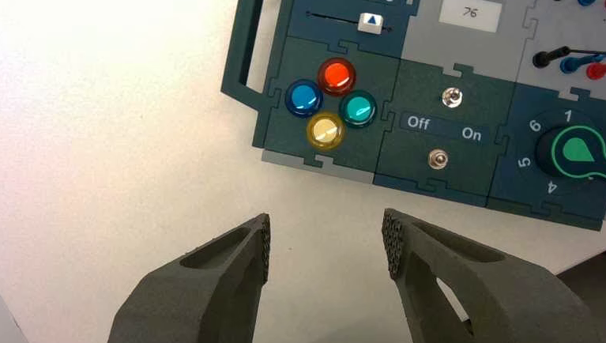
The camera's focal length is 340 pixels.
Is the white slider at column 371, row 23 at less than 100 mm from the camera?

No.

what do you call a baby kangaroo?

a joey

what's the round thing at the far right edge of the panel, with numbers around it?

a rotary knob

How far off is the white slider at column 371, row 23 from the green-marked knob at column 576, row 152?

It comes to 197 mm.

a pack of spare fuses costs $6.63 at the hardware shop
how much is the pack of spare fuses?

$6.63

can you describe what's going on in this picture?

a dark panel made of interlocking pieces sits on a pale surface, with coloured buttons, switches, a slider and a dial on it. two dark gripper fingers reach in from the bottom of the view, and they look open with nothing between them.

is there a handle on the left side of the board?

yes, a dark one

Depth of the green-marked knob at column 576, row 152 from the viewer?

Estimated at 275 mm.

